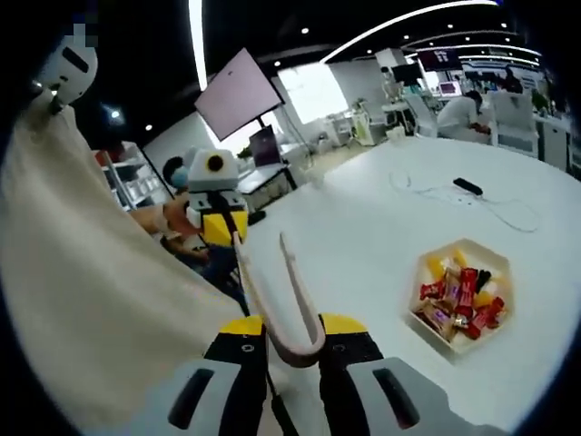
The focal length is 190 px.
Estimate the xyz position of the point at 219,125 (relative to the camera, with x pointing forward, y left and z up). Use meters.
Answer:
(1.015, 0.460, 0.614)

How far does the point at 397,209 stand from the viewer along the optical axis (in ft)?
1.59

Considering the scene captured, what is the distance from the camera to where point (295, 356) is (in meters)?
0.07

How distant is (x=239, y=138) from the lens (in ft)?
13.44

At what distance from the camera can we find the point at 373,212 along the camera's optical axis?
1.717 ft

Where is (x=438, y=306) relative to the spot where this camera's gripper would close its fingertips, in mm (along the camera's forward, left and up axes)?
(86, -210, -70)

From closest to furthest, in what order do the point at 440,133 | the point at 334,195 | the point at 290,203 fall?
1. the point at 334,195
2. the point at 290,203
3. the point at 440,133

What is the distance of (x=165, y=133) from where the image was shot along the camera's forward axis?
11.288 ft

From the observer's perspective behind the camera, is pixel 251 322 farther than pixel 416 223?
No

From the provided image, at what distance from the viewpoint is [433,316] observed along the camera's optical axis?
8.04 inches

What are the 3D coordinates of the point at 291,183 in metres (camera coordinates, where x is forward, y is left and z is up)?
(1.206, 0.011, 0.268)

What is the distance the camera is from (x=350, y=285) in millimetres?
360

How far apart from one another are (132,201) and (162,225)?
2065mm

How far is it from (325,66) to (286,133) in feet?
8.32

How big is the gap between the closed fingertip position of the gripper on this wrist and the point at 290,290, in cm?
30.5

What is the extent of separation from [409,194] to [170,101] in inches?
171.18

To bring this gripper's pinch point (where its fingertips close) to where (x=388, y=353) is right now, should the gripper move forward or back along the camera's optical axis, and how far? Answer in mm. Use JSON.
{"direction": "forward", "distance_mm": 87}

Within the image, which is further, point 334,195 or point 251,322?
point 334,195

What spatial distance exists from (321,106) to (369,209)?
17.113 ft

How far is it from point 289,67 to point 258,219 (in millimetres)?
5323

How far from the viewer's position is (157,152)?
3.54m

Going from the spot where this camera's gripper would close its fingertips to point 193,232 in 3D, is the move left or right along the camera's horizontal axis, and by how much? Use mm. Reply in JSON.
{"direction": "left", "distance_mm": 184}

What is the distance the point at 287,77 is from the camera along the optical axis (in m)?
4.09

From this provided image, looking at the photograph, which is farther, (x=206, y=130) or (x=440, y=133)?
(x=206, y=130)

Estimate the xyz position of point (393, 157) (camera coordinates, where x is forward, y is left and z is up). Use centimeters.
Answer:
(79.3, -47.8, 32.3)

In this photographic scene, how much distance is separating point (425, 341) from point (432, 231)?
260 mm

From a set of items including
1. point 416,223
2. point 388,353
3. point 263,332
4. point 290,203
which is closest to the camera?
point 263,332
